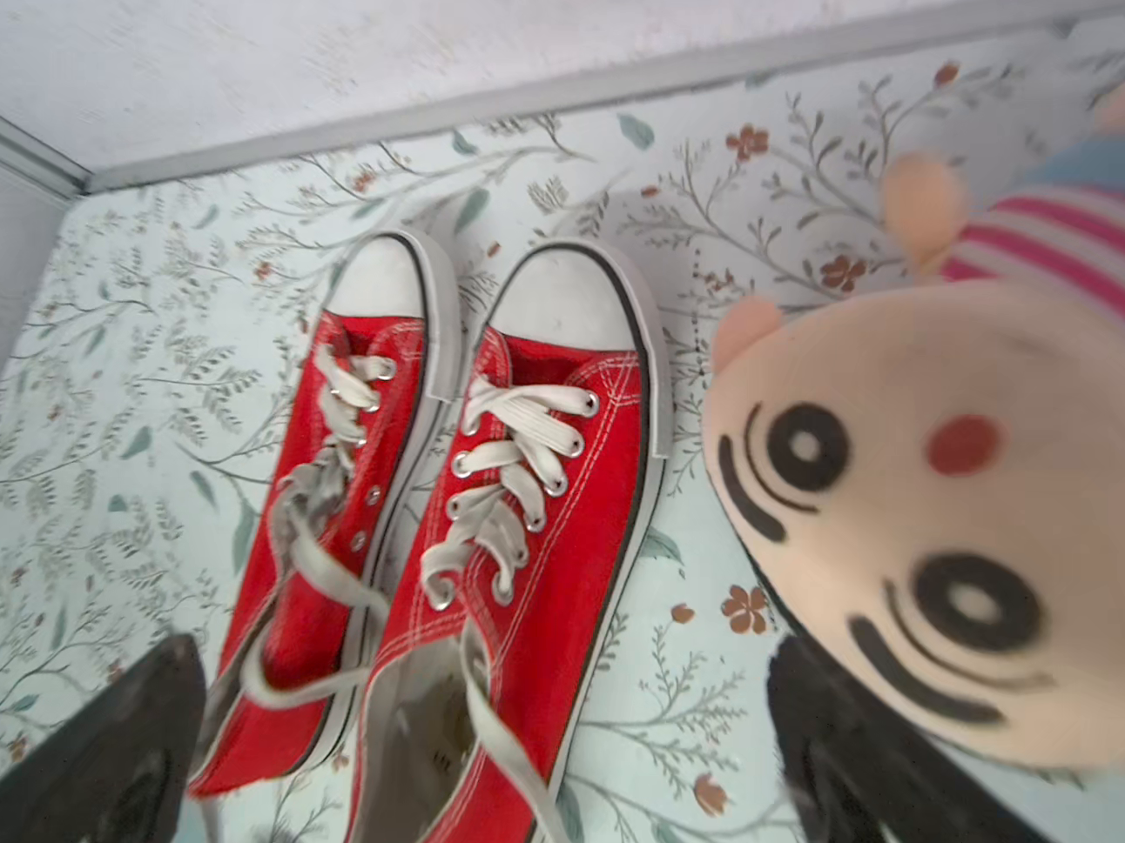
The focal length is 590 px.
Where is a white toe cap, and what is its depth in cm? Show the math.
Position in the image: (562, 305)
Edges: (560, 346), (578, 250)
Span in pixels = √((578 - 560)² + (346 - 250)²) = 98 px
Physical span ≈ 4.3 cm
Distance = focal length · physical span / span in pixels = 590 · 4.3 / 98 = 25.9 cm
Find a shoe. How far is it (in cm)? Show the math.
Position in the image: (306, 625)
Edges: (266, 503), (386, 538)
Span in pixels = √((386 - 266)² + (538 - 503)²) = 125 px
Physical span ≈ 5.6 cm
Distance = focal length · physical span / span in pixels = 590 · 5.6 / 125 = 26.4 cm
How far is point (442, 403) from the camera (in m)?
0.301
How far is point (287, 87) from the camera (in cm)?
43.9
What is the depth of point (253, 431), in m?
0.369
